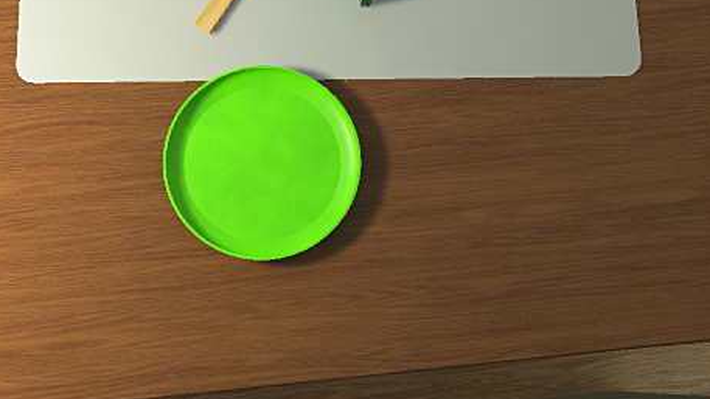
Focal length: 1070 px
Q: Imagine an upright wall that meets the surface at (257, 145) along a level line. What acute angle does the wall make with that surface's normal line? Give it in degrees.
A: 0
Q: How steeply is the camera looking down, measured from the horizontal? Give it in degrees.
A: 80
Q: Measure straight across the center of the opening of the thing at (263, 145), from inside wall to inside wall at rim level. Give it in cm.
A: 18
